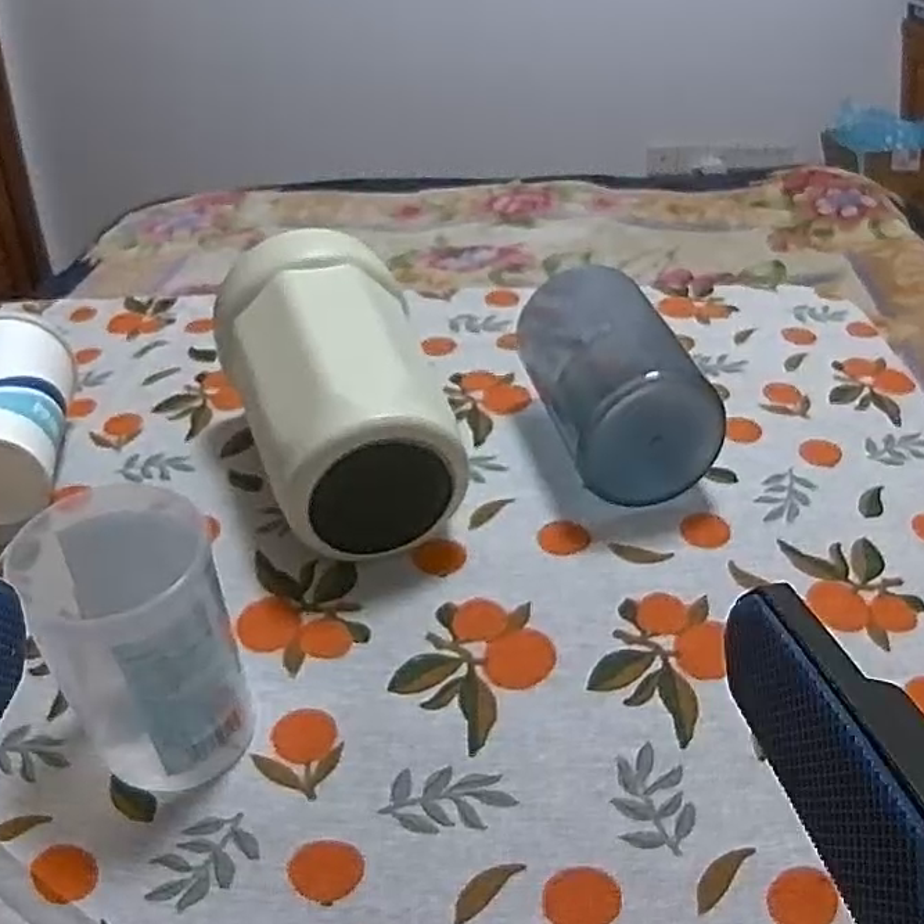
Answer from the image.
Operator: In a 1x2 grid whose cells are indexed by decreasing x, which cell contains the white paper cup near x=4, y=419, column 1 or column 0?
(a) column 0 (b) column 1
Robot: b
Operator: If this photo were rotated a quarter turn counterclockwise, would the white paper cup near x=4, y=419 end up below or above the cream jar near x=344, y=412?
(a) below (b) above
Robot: a
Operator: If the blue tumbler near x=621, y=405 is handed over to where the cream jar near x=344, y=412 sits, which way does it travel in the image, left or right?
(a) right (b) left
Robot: b
